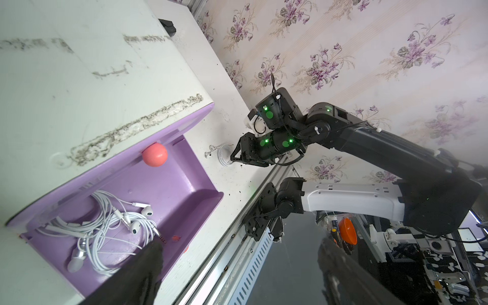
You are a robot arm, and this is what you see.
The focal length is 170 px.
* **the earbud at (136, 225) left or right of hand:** left
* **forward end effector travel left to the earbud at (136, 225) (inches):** 4.0
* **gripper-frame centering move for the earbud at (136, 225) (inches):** left: 5.6 and down: 4.0
